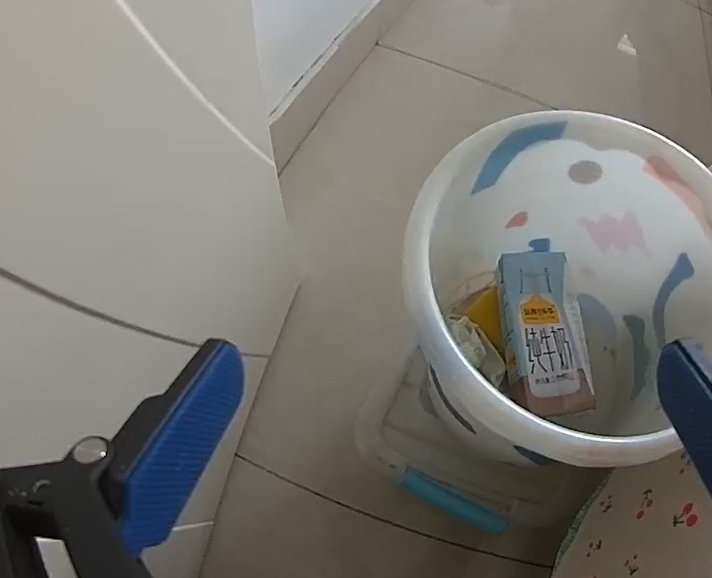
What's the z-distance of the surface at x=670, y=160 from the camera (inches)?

8.9

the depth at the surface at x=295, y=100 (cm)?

53.9

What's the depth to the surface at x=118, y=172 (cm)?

17.0

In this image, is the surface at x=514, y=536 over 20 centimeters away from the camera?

yes

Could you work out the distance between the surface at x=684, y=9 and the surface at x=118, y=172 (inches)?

47.1

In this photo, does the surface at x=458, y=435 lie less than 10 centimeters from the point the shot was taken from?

no

